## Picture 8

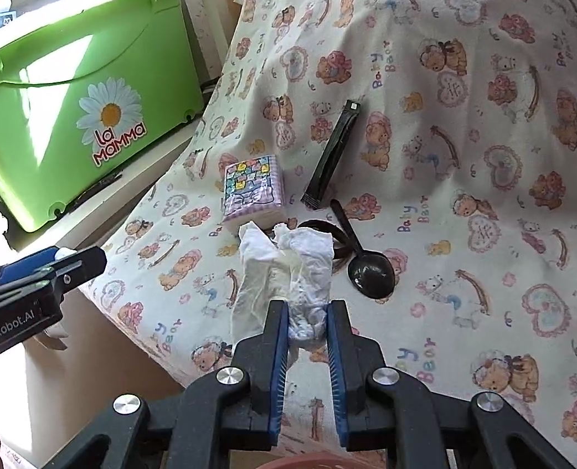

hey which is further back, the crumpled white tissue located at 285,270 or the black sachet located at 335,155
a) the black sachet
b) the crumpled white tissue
a
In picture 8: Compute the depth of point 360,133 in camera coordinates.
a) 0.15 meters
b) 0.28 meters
b
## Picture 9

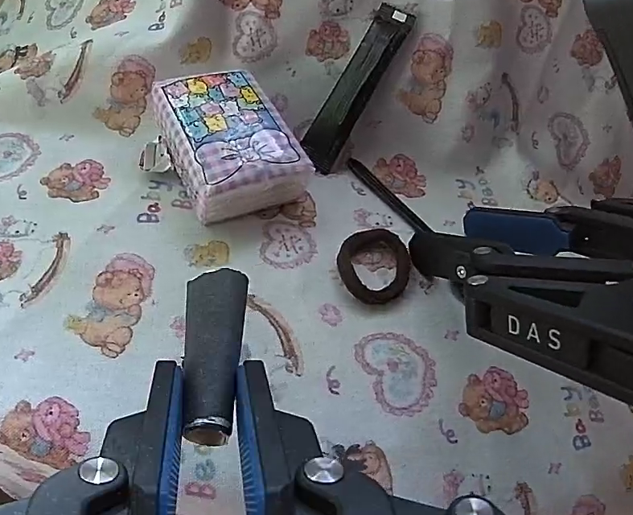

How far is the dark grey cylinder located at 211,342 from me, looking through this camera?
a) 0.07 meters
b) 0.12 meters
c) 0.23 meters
b
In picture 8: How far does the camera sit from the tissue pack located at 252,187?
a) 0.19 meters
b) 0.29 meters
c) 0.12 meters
b
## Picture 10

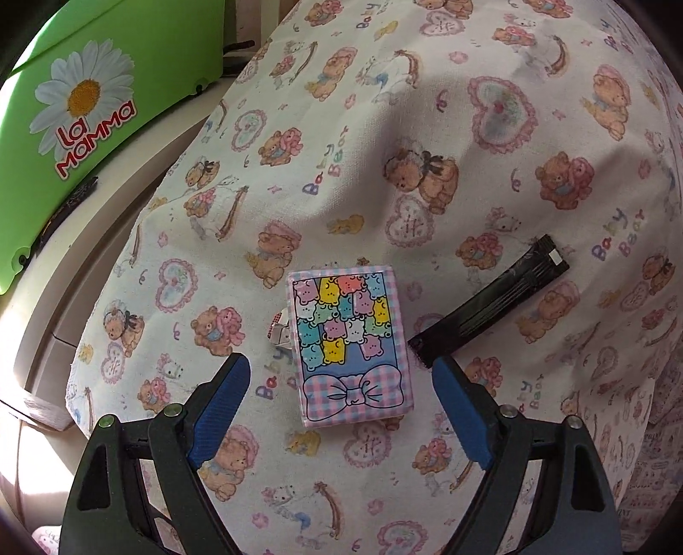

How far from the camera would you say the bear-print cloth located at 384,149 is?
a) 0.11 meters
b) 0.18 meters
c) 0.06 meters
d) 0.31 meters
a
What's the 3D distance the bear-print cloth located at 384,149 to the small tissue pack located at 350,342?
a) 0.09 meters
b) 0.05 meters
a
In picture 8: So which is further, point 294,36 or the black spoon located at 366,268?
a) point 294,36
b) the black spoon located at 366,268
a
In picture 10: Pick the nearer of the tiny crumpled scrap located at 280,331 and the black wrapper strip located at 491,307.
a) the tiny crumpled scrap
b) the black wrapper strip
b
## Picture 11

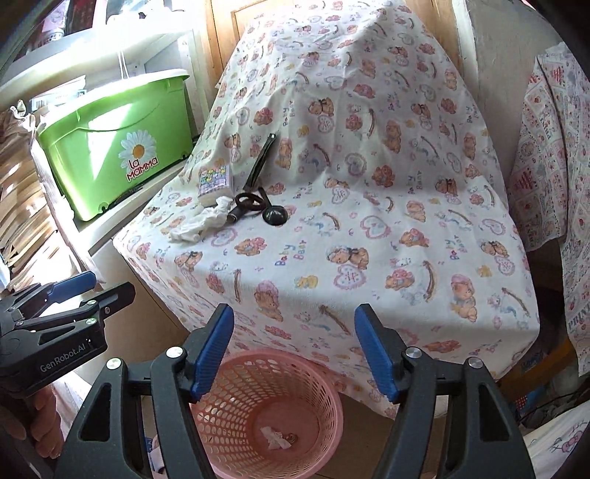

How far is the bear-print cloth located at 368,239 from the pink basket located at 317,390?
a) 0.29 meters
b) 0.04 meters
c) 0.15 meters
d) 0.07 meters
a
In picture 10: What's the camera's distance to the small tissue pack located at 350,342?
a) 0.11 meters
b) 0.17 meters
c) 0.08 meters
a
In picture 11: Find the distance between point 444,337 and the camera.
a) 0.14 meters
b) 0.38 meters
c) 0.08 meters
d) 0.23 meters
a
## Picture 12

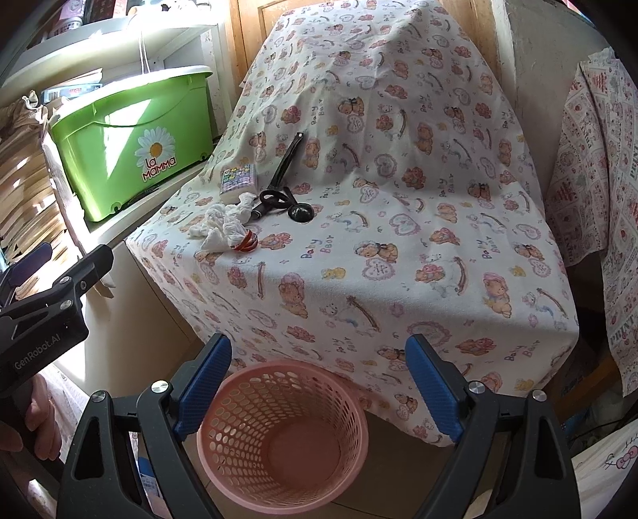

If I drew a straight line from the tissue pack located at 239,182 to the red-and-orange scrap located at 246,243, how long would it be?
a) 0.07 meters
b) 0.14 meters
b
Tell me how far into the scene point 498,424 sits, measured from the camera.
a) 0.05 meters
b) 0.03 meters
a
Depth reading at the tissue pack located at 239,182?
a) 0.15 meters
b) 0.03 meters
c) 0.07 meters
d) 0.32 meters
d
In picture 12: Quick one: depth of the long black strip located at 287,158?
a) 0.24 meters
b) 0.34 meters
b
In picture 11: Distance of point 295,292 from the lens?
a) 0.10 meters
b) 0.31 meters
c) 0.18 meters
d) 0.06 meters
c
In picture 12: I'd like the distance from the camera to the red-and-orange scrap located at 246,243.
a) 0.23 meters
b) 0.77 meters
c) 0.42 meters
a
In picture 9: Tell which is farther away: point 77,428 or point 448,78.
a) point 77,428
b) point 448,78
b
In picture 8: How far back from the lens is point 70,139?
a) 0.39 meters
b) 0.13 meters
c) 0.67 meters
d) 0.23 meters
a
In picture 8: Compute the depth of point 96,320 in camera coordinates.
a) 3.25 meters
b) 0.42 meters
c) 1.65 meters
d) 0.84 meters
b
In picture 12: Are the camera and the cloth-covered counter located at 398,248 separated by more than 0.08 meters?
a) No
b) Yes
b
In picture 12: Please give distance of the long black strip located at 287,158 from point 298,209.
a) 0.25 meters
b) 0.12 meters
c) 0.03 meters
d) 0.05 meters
b
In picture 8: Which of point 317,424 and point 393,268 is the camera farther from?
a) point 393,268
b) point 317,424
a
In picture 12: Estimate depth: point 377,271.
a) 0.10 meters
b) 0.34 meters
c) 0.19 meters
c
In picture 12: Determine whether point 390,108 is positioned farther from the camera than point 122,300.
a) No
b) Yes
a
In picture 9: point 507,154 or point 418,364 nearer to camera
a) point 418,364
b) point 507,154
a
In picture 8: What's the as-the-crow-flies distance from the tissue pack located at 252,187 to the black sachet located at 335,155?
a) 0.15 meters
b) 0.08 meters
b
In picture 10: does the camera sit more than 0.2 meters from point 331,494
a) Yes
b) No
b
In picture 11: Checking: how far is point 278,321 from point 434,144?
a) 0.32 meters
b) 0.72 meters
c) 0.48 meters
a
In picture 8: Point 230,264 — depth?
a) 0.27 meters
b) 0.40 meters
a
